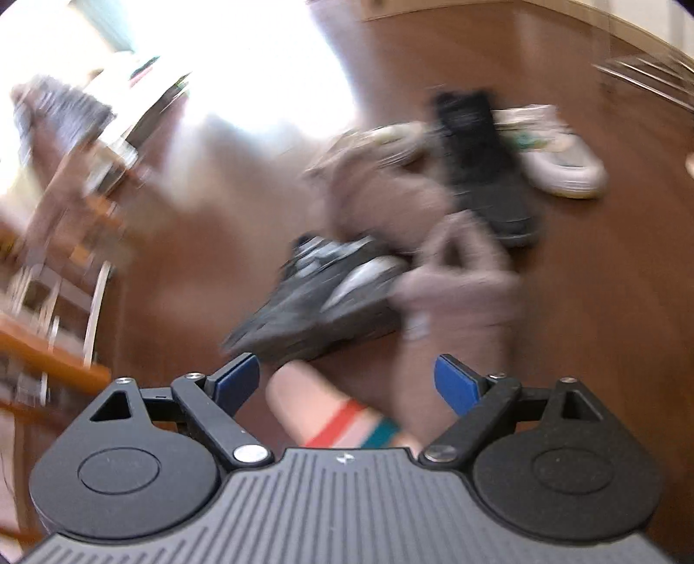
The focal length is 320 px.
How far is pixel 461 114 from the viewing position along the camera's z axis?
14.37 inches

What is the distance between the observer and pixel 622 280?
12.35 inches

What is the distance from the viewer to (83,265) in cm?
116.5

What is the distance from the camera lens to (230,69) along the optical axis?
1722 millimetres

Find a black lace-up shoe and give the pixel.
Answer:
(481,165)

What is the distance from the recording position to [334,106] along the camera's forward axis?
80.0cm

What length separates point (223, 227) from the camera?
0.735 meters

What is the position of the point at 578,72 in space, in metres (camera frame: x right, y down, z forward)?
(0.550, -0.505, 0.506)

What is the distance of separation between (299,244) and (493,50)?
782 millimetres

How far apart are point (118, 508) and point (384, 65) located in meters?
1.067

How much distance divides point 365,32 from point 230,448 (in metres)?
1.514

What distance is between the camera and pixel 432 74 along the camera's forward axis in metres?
0.700

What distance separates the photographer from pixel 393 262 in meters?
0.392

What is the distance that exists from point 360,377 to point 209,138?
114.9cm

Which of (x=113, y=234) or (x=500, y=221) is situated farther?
(x=113, y=234)

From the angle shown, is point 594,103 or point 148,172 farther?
point 148,172

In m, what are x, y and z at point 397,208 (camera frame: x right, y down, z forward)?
(0.065, -0.101, 0.431)

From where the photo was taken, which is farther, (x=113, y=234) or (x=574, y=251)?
(x=113, y=234)
